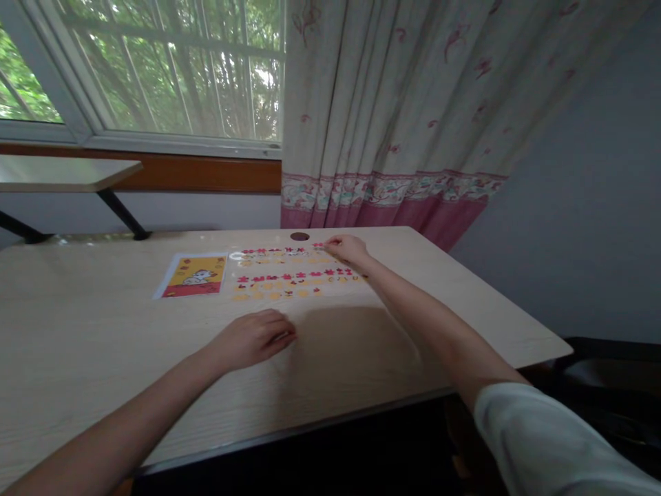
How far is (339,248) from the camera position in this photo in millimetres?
460

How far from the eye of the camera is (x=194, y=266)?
0.437 meters

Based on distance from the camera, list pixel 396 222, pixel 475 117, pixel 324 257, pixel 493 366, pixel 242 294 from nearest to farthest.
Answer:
pixel 493 366 < pixel 242 294 < pixel 324 257 < pixel 475 117 < pixel 396 222

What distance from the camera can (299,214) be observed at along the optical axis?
0.754 metres

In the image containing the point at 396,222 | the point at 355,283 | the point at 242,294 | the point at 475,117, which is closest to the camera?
the point at 242,294

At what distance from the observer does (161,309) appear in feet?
1.113

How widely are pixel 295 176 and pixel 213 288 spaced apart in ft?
1.626

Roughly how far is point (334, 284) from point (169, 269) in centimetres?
34.3

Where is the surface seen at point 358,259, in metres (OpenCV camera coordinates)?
(0.054, 0.030, 0.420)

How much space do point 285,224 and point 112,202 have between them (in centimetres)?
47.8

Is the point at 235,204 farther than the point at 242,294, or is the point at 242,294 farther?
the point at 235,204

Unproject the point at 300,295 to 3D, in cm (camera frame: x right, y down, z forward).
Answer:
(-5.7, 11.9, 40.2)

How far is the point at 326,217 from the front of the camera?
74.8 centimetres

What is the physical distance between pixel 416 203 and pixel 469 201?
26.0cm

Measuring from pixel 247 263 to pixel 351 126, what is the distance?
0.540 m

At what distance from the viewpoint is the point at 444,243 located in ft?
3.666

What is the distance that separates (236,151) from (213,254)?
0.492 meters

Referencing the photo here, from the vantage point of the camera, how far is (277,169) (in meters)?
0.721

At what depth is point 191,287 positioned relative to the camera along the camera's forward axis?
39.0 centimetres

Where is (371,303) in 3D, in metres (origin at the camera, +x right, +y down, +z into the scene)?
(0.076, 0.136, 0.401)

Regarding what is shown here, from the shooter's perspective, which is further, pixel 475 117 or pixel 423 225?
pixel 423 225

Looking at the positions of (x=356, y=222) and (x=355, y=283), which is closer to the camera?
(x=355, y=283)

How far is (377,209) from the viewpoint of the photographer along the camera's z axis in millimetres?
843
